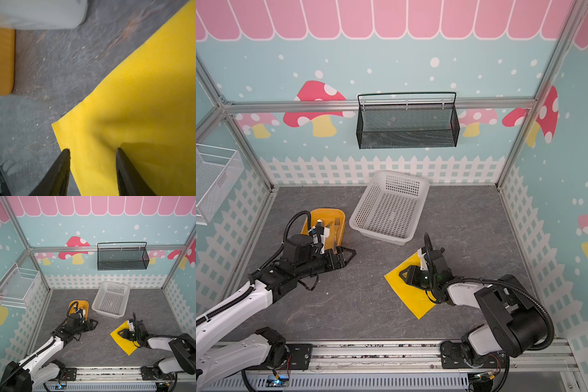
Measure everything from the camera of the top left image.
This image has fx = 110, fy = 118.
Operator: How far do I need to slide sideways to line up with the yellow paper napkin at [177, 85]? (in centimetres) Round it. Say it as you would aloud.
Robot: right five centimetres
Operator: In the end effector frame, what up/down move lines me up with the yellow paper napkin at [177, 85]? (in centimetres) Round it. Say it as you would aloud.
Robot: up six centimetres
